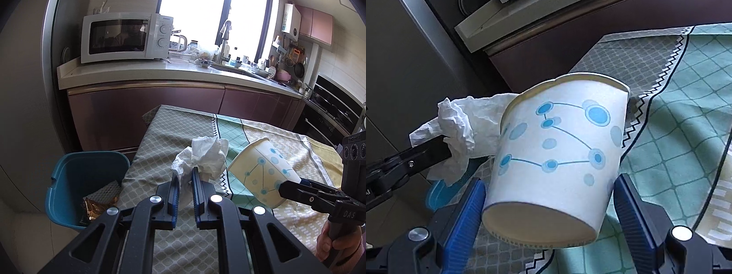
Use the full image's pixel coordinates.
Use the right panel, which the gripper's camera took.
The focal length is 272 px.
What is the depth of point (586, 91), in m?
0.134
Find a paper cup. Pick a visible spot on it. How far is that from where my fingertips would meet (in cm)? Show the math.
Where the fingertips would meet: pixel (549, 190), depth ≈ 12.9 cm
Paper cup: pixel (560, 159), depth ≈ 10.9 cm
Ahead = object depth - fingertip depth = 10.9 - 12.9 = -2.0 cm
Right of the fingertips ≈ 0.4 cm
Down from the fingertips ≈ -1.9 cm
Total distance = √(ahead² + right² + down²) = √((-2.0)² + 0.4² + (-1.9)²) = 2.8 cm
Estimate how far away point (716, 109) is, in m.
0.196
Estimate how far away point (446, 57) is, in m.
0.629
